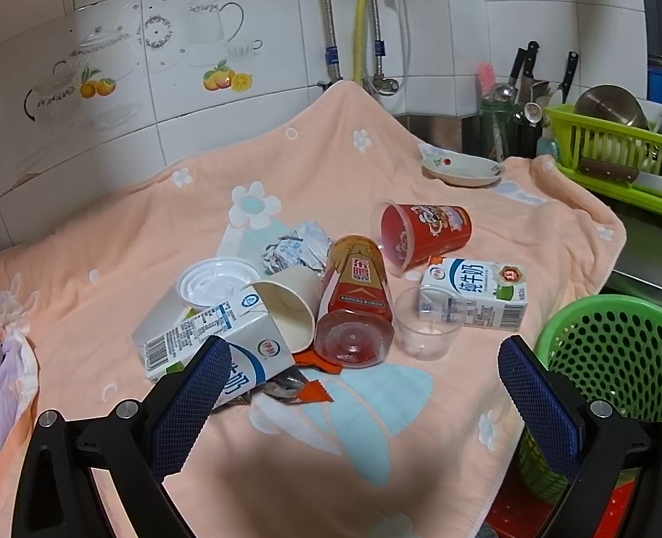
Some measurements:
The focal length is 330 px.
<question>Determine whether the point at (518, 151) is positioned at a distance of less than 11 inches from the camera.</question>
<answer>No</answer>
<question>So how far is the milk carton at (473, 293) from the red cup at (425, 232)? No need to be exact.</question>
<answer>From the milk carton at (473, 293) to the red cup at (425, 232) it is 10 centimeters.</answer>
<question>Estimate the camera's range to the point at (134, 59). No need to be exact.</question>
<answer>The camera sees the point at (134, 59) at a depth of 39 centimeters.</answer>
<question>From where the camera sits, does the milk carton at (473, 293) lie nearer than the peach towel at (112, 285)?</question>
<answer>Yes</answer>
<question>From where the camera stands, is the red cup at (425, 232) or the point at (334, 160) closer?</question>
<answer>For the red cup at (425, 232) versus the point at (334, 160), closer to the camera is the red cup at (425, 232).</answer>
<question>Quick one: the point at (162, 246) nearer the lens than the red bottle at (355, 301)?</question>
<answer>No</answer>
